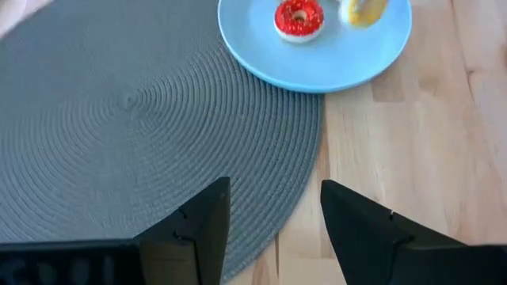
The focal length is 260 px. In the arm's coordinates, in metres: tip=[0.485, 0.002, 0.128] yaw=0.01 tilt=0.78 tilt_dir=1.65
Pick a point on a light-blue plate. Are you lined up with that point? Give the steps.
Light-blue plate: at (325, 66)
Going straight down, the gripper lands at: (279, 224)
Gap right in the picture ≈ 0.049 m
Gap up in the picture ≈ 0.144 m
Picture right, in the arm's axes = (cos(yaw), sin(yaw)) = (cos(0.01), sin(0.01)) = (1.000, 0.010)
Picture up, in the arm's axes = (-sin(yaw), cos(yaw)) = (-0.010, 1.000)
Move = gap right * picture right + gap up * picture up = 0.049 * (1.000, 0.010) + 0.144 * (-0.010, 1.000) = (0.048, 0.144) m
New position = tip + move = (0.485, 0.002) + (0.048, 0.144) = (0.533, 0.146) m
Length of the move = sqrt(0.048^2 + 0.144^2) = 0.152 m
Lined up (within 0.02 m)? 0.152 >= 0.02, so no
